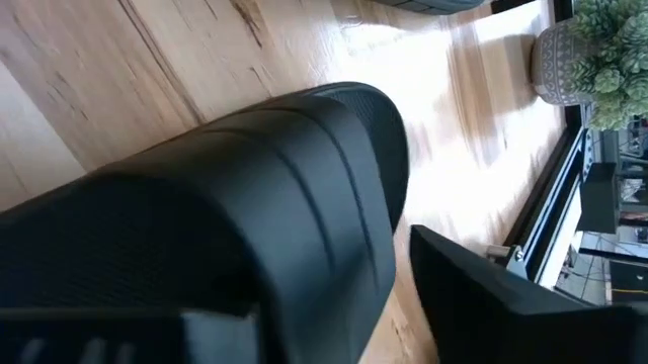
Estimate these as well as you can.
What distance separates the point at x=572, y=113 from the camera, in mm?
It's about 491 mm away.

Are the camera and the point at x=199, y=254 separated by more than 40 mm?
Yes

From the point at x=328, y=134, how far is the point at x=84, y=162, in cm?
roughly 7.7 cm

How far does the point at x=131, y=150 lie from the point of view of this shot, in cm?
That's 11.0 cm.

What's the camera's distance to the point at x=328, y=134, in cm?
10.2 cm, roughly.

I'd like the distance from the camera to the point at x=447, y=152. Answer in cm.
The point at x=447, y=152 sits about 25.5 cm away.

